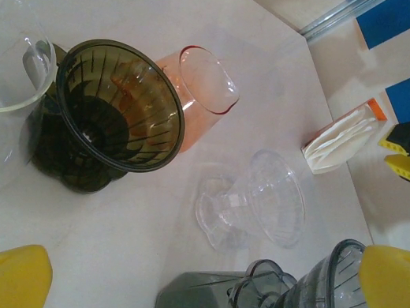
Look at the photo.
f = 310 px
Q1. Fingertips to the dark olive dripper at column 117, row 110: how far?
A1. Approximately 0.209 m.

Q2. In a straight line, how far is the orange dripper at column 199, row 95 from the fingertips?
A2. Approximately 0.218 m.

